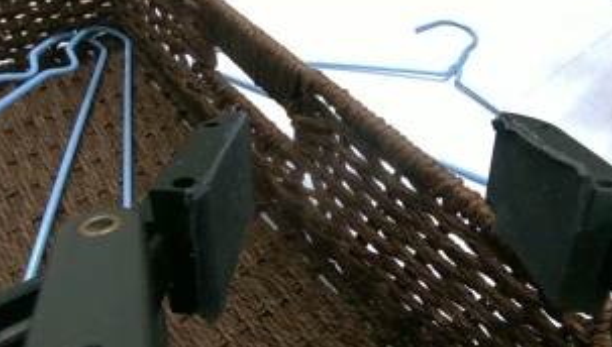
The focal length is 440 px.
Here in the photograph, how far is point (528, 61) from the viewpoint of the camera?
40.6 cm

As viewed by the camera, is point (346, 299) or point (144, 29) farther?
point (144, 29)

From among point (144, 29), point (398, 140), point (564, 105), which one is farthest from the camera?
point (564, 105)

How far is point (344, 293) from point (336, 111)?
0.108 m

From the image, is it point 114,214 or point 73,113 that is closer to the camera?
point 114,214

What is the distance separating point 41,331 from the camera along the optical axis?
0.187ft

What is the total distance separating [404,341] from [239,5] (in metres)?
0.343

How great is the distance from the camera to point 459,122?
344 mm

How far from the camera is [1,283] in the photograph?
0.770ft

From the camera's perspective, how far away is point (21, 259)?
9.59 inches

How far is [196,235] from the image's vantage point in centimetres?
8.1

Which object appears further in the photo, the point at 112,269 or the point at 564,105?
the point at 564,105

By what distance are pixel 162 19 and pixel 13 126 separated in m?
0.123

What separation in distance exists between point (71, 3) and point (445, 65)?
0.996 ft

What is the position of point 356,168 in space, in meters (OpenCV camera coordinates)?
(0.022, -0.002, 0.188)

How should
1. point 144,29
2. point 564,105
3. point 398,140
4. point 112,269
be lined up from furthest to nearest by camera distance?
point 564,105 → point 144,29 → point 398,140 → point 112,269

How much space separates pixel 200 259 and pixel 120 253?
16 mm

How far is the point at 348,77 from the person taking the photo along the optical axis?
37.0 centimetres

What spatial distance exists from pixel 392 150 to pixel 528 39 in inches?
13.90

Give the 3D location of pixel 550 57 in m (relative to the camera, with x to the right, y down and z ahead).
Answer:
(0.240, -0.114, 0.412)

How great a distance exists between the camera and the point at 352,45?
400 mm

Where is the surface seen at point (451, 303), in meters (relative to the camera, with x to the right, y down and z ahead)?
(0.058, 0.052, 0.170)

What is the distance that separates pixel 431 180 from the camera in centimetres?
15.4
